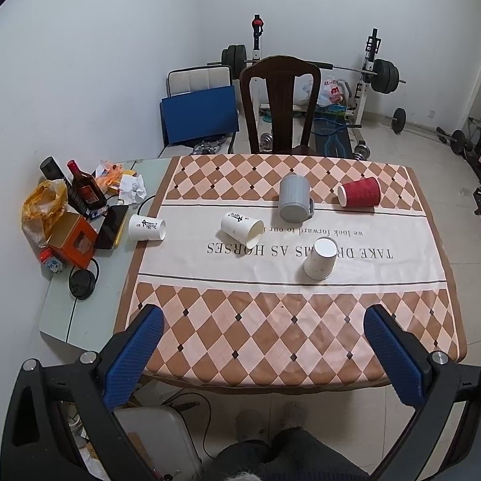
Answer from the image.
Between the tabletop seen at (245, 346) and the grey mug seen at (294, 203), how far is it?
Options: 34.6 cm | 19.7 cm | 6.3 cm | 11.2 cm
34.6 cm
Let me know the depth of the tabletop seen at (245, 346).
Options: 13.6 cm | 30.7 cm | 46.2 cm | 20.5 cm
46.2 cm
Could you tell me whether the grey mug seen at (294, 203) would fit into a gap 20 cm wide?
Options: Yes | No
Yes
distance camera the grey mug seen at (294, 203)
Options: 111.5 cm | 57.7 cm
57.7 cm
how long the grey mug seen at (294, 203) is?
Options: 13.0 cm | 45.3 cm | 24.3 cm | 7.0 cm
13.0 cm
